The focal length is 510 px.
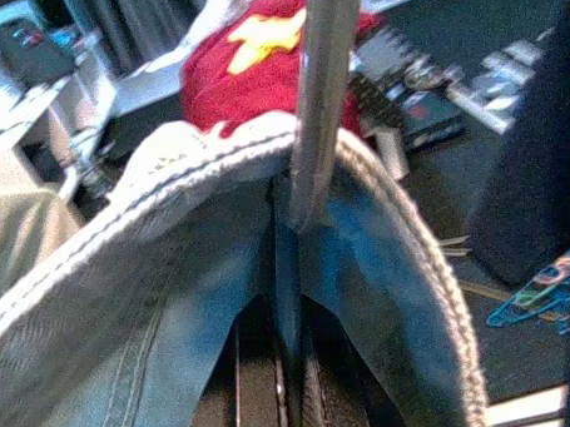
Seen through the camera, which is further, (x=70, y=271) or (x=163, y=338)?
(x=163, y=338)

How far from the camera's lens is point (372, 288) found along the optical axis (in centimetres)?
9.2

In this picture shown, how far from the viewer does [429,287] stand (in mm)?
84

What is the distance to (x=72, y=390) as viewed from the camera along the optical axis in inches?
3.92

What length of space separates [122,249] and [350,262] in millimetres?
40

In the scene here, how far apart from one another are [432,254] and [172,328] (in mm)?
57

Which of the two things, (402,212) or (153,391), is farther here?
(153,391)

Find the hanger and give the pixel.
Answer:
[320, 74]

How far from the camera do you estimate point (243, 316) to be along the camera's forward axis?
0.280 ft

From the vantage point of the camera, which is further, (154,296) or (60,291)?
(154,296)

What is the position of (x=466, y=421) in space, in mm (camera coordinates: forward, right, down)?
(88, 31, 36)

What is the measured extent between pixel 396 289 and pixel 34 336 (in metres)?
0.058

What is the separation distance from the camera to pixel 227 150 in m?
0.068

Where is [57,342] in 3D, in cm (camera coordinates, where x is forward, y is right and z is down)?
(7.9, -3.7, 2.1)

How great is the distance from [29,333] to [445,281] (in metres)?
0.067

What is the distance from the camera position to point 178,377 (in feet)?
0.363

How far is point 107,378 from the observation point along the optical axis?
10.3 cm

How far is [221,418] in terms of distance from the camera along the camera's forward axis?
0.229 feet
